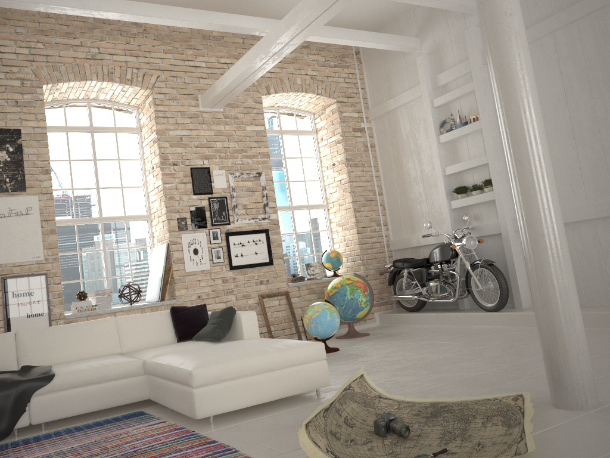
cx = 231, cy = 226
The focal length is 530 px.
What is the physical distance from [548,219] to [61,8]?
504cm

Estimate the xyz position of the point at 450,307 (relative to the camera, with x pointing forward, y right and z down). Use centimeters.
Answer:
(784, 322, 120)

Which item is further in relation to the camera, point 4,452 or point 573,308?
point 4,452

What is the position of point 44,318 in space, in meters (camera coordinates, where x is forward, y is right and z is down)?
(6.26, -2.20, 1.09)

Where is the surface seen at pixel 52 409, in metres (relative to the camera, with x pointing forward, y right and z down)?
(4.21, -1.42, 1.45)

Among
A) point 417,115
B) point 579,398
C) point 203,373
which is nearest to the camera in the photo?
point 579,398

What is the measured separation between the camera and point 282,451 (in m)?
2.98

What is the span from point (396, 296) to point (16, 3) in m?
6.35

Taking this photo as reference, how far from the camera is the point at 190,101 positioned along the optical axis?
298 inches

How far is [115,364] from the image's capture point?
4513 mm

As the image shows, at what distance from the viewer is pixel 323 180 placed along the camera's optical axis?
30.3ft

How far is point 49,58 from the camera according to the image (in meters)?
6.77

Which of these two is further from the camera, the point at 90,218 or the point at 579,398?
the point at 90,218

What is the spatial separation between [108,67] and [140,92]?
54 centimetres

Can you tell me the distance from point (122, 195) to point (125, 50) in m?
2.00

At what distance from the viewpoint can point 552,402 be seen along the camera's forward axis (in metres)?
3.15

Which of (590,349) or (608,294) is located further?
(608,294)

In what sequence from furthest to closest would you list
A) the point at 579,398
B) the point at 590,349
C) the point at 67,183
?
1. the point at 67,183
2. the point at 590,349
3. the point at 579,398

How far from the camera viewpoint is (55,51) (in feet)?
22.4

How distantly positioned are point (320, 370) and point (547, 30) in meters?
5.06

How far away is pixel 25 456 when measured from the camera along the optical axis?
3542mm

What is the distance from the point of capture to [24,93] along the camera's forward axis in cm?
657

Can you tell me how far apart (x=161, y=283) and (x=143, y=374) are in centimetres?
244
